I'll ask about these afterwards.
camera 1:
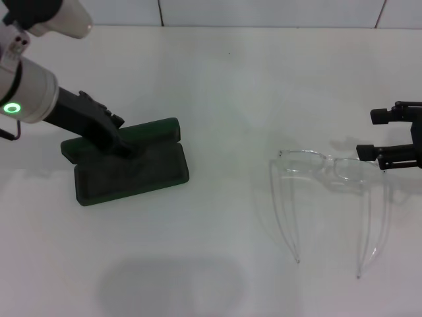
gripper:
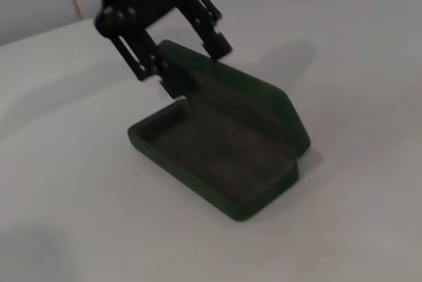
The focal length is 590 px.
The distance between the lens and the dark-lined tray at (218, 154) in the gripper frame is 49.1 cm.
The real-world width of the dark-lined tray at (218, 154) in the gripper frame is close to 10.1 cm.
